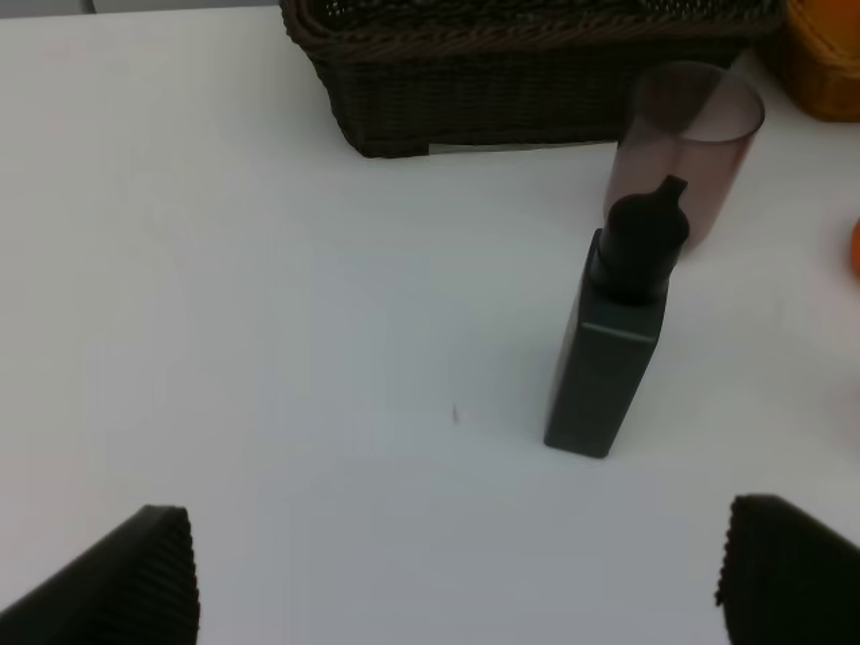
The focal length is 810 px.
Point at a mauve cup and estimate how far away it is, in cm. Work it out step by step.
Position in the image: (694, 121)
Edge pixels: (628, 126), (737, 172)
Size in the image = √((737 - 628)² + (172 - 126)²) = 118 px
Actual size ≈ 6.4 cm
Depth = focal length · actual size / size in the image = 810 · 6.4 / 118 = 43.9 cm
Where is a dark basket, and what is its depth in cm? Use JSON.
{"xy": [417, 74], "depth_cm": 46.9}
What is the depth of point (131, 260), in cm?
47.2
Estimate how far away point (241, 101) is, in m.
0.56
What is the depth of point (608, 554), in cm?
38.1
